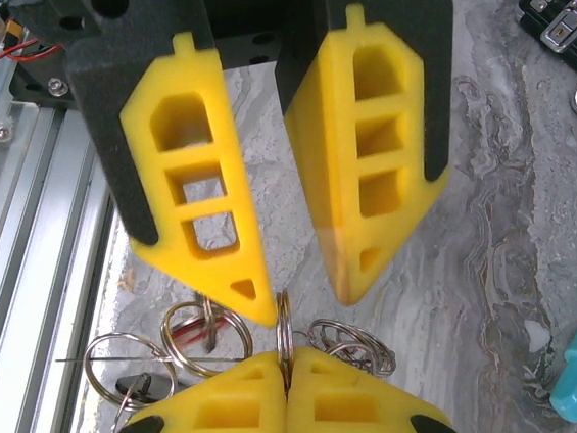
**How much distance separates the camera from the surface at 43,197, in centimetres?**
26.7 cm

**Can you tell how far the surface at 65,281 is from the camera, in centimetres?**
24.9 cm

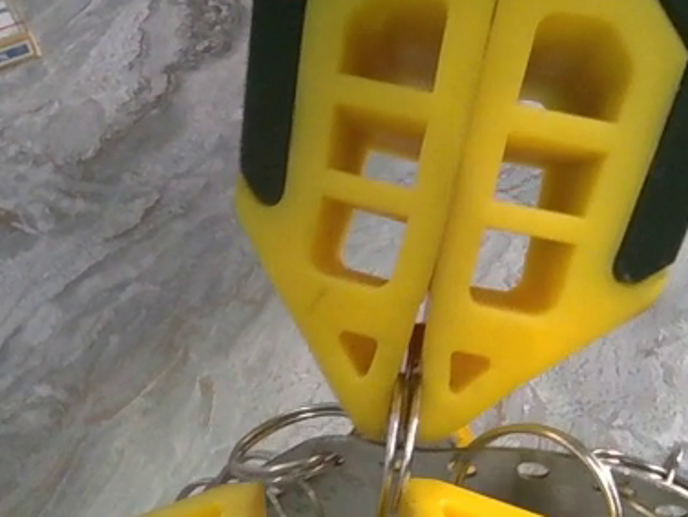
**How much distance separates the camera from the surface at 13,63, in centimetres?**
47.6 cm

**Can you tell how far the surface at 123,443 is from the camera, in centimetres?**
28.0 cm

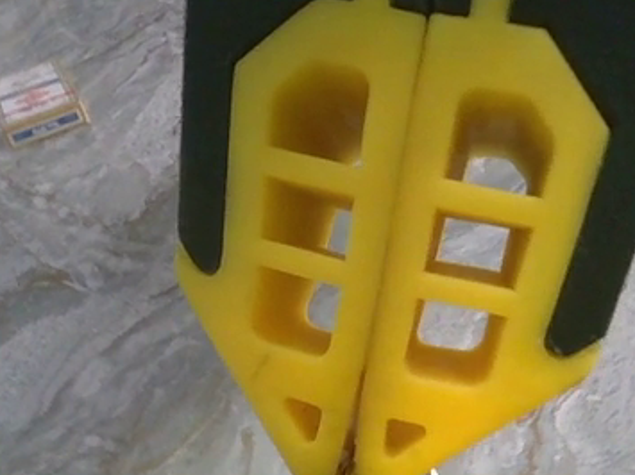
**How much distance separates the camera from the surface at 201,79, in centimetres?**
8.0 cm

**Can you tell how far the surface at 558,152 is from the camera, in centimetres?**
7.3 cm

